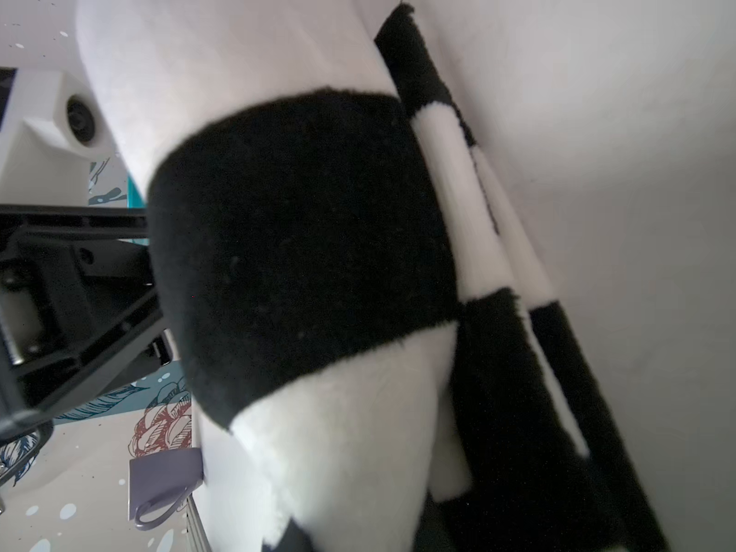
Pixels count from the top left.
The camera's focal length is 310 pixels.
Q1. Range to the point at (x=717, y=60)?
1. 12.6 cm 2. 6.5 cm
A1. 2

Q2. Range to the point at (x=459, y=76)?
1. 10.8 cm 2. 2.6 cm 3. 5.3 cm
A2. 1

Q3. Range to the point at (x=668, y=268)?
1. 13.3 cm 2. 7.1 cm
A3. 2

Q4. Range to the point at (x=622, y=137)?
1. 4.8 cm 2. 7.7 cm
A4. 2

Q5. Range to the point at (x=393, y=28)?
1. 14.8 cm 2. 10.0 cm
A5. 2

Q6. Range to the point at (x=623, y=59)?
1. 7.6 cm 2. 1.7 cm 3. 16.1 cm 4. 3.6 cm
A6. 1

